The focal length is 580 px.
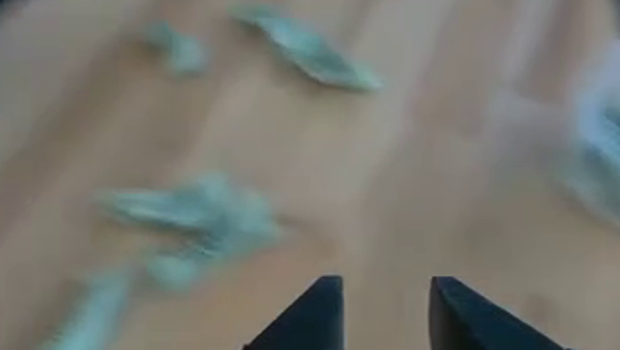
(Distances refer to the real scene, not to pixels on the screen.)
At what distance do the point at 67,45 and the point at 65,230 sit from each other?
0.12m

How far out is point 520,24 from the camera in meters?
0.38

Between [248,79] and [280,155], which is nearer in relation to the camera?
[280,155]

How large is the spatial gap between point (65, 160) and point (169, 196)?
0.06m

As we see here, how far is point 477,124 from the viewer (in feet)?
1.05

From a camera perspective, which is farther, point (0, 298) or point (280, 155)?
point (280, 155)

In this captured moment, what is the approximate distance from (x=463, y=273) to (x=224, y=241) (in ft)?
0.35

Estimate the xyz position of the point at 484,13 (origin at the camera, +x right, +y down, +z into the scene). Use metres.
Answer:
(0.115, -0.105, 0.382)

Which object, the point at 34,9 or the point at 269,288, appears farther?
the point at 34,9

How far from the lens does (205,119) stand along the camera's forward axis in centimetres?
30.7

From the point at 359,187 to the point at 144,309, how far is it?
0.11 m

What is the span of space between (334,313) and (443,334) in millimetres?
21

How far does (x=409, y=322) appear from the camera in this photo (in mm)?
245

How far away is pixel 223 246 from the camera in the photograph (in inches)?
9.85

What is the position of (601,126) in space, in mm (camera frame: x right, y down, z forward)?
(135, -22, 264)

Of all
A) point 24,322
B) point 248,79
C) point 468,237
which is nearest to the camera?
point 24,322

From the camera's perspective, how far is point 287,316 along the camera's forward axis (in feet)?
0.28

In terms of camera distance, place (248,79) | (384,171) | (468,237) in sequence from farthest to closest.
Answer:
(248,79)
(384,171)
(468,237)

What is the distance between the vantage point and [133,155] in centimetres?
28.9

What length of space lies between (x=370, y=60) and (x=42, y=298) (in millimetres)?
213

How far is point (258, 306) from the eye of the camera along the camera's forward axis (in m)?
0.24

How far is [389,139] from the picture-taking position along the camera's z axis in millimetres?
309

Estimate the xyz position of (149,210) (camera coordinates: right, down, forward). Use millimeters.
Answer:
(-70, 16, 259)
